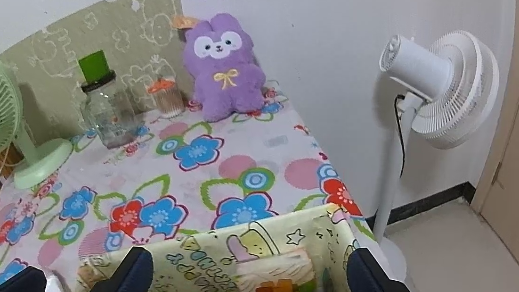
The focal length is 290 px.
Putting the white fan and the purple plush bunny in a lunchbox without changing their sideways order in the image, on which side does the purple plush bunny end up: right or left?
(1) left
(2) right
=> 1
If the arm adds an item to the right end of the row formed by the purple plush bunny and the white fan, which one does it go next to, the purple plush bunny or the white fan?
(1) the white fan
(2) the purple plush bunny
=> 1
